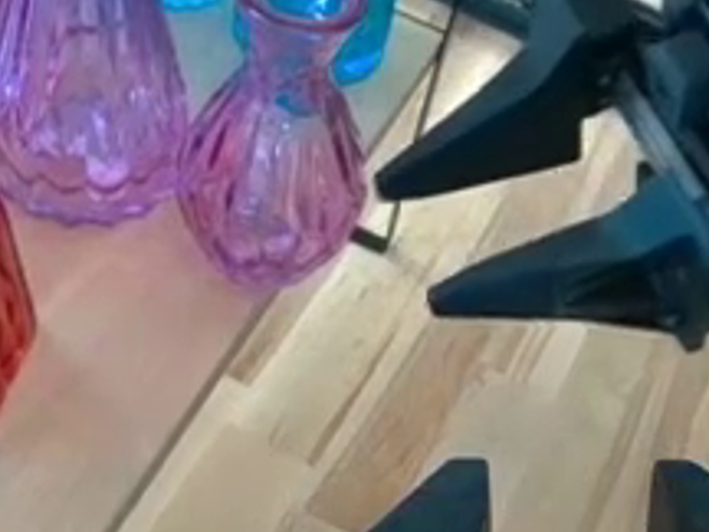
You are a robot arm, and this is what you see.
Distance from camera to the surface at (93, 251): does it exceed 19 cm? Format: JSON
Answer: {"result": true}
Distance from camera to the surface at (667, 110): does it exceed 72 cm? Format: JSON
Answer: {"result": false}
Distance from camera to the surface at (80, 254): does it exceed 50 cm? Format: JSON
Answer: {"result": false}
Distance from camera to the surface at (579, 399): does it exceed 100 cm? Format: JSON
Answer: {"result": false}
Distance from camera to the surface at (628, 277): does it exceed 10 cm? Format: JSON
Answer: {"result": true}
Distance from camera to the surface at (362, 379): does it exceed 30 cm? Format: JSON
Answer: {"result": true}
